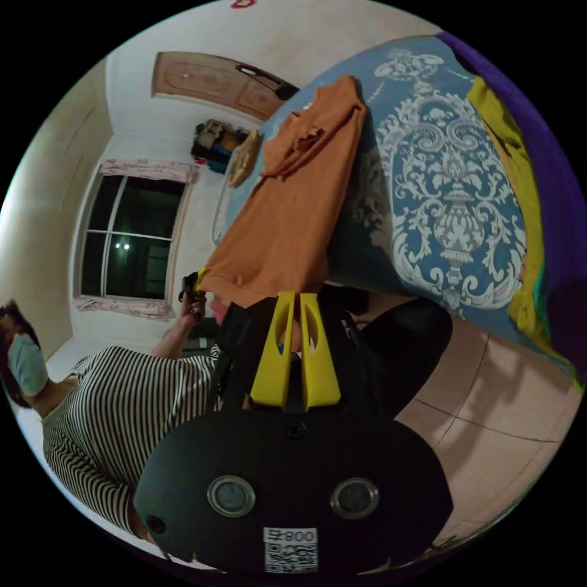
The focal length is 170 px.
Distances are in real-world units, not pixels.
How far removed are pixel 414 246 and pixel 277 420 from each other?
28.3 cm

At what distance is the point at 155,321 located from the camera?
2801 millimetres

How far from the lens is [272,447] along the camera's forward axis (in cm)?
4.0

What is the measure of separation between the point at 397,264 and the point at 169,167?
4229 millimetres

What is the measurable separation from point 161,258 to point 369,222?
160.85 inches

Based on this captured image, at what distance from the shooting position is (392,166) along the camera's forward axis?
0.243 metres

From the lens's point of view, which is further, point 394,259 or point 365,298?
point 365,298

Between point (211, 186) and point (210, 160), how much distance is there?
58.4cm

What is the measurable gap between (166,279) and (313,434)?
163.30 inches

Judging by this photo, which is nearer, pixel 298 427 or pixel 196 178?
pixel 298 427

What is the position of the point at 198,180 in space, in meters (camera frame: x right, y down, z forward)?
(-2.019, -2.482, 2.757)

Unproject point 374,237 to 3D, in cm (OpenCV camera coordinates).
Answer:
(14.6, -11.2, 28.1)

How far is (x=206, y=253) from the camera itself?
3232 mm

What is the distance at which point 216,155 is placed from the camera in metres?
2.399

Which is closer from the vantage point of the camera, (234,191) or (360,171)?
(360,171)

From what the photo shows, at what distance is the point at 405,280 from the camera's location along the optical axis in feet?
0.801

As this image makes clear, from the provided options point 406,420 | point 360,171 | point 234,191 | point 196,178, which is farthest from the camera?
point 196,178

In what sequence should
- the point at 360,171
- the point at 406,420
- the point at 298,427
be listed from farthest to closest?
the point at 406,420 > the point at 360,171 > the point at 298,427

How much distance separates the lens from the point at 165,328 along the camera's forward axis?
285.8 centimetres

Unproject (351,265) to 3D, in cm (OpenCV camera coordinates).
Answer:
(11.9, -6.9, 34.2)

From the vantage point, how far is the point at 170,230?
2933 millimetres

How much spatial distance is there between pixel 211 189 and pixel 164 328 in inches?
120.36

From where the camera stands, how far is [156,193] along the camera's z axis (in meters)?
2.525
